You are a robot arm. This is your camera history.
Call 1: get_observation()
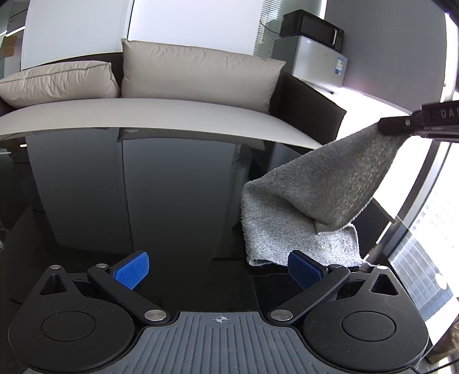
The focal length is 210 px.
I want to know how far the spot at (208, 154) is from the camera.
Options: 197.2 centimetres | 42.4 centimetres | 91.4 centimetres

42.4 centimetres

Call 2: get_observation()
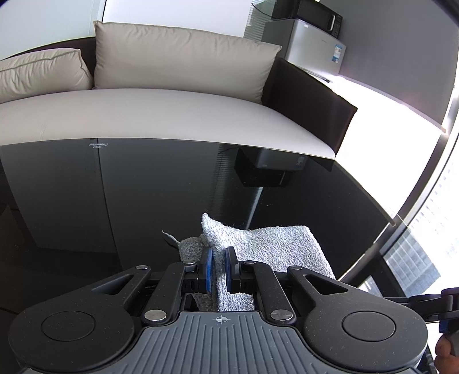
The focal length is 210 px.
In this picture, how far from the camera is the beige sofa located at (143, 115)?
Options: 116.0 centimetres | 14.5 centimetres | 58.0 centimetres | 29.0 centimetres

58.0 centimetres

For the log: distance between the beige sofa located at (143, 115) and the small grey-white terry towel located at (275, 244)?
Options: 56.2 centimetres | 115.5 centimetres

56.2 centimetres

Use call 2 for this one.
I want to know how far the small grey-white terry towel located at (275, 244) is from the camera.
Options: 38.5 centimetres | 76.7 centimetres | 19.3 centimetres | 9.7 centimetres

19.3 centimetres

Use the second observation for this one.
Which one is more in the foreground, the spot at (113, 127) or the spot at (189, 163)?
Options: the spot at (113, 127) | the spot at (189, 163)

the spot at (189, 163)

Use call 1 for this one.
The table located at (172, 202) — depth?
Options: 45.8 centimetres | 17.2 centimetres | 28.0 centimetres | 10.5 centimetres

28.0 centimetres

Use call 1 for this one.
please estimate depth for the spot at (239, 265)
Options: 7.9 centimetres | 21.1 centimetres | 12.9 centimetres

21.1 centimetres

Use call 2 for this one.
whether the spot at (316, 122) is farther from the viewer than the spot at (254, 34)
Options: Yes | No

No

